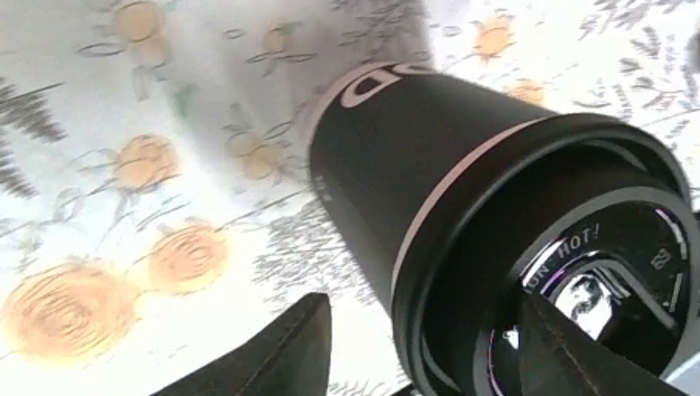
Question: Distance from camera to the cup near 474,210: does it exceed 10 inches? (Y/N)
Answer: N

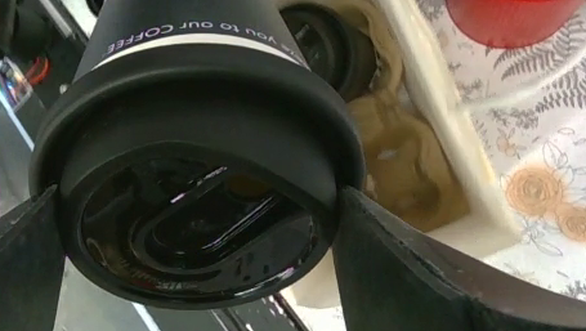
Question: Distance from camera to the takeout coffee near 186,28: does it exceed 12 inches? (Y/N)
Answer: N

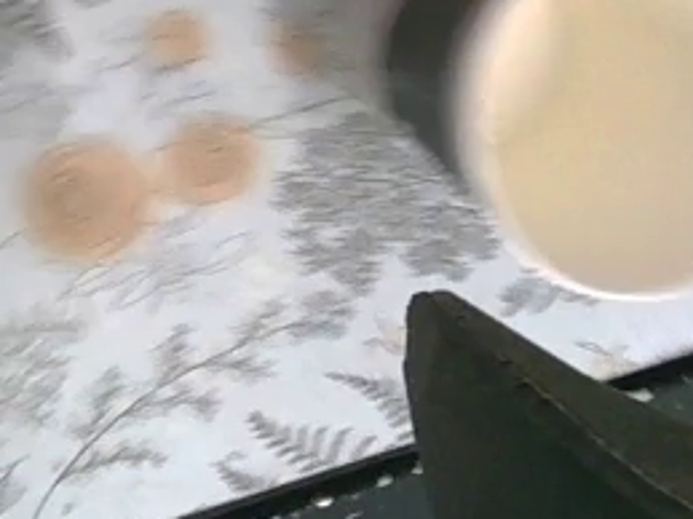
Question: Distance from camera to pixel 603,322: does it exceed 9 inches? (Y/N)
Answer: Y

